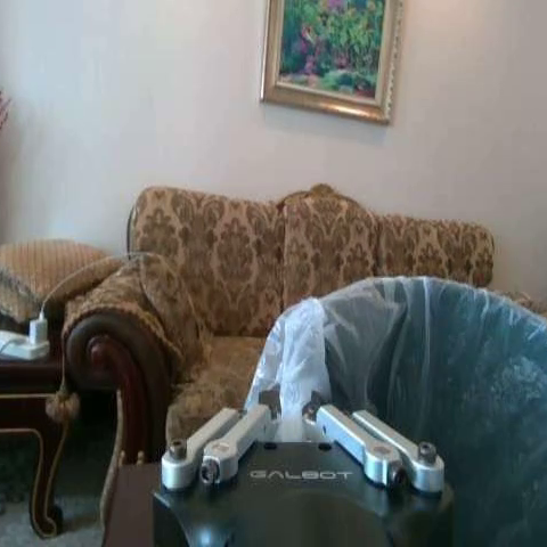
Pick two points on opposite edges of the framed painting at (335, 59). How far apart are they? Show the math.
Actual size ≈ 79.5 cm
Edge pixels: (263, 56), (398, 62)
Size in the image = √((398 − 263)² + (62 − 56)²) = 135 px
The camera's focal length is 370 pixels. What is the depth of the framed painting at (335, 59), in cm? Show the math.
Distance from the camera = focal length × actual size ÷ size in the image = 370 × 79.5 ÷ 135 = 217.9 cm
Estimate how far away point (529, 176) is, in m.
2.460
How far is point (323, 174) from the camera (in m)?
2.155
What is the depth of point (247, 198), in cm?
207.0
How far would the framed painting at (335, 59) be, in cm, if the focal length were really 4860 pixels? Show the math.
Distance from the camera = focal length × actual size ÷ size in the image = 4860 × 79.5 ÷ 135 = 2862.0 cm
